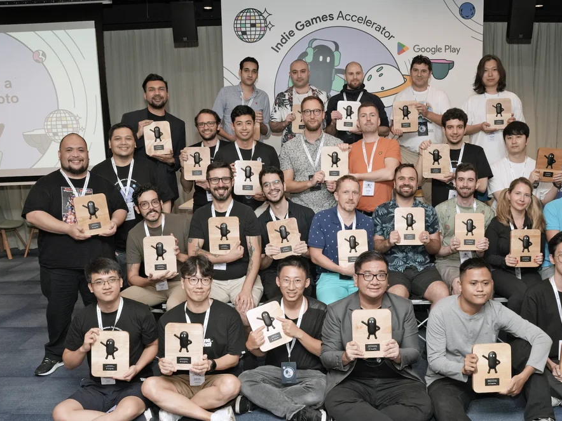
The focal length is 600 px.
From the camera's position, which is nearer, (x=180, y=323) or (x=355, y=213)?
(x=180, y=323)

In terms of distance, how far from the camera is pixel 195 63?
7433 mm

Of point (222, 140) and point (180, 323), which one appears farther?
point (222, 140)

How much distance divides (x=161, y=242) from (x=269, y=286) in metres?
0.85

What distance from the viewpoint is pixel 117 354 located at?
3.32 meters

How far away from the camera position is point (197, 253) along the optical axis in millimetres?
4265

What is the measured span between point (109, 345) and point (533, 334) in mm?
2374

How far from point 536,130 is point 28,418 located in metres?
6.49

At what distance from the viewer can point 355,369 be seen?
3.42 m

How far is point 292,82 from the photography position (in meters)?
6.57

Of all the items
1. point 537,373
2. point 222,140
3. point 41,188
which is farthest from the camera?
point 222,140

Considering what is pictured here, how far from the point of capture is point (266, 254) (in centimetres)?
424

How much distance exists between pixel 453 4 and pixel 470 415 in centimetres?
465

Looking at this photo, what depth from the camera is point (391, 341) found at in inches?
127

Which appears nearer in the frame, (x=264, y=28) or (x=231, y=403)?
(x=231, y=403)

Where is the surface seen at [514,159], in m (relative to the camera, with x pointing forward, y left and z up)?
(4.95, -1.97, 0.43)

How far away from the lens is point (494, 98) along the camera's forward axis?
528cm

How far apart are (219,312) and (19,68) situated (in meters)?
4.61

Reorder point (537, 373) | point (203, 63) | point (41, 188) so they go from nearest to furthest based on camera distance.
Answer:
1. point (537, 373)
2. point (41, 188)
3. point (203, 63)

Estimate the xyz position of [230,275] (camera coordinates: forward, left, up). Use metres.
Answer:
(4.30, 0.36, -0.47)

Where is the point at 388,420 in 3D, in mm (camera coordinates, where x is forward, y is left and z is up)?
(3056, -555, -1084)

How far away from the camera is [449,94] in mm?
6455

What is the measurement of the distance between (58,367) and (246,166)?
199 centimetres
